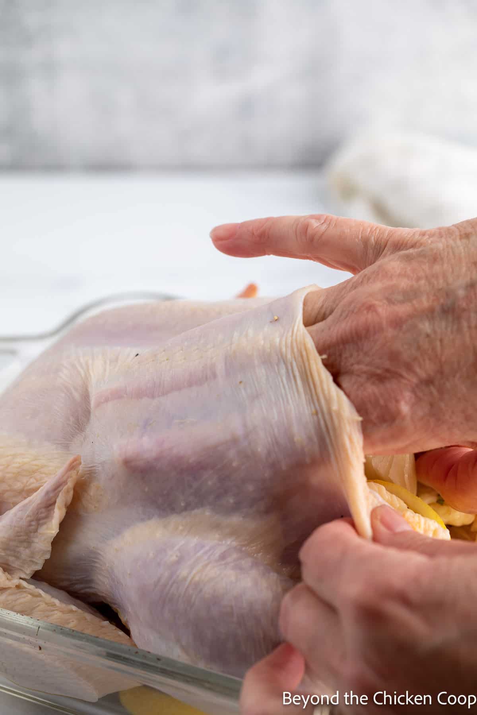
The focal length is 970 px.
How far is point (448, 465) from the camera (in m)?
0.421
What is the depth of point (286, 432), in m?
0.356
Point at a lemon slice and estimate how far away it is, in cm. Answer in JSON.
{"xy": [411, 500], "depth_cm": 40.3}
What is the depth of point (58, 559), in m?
0.407
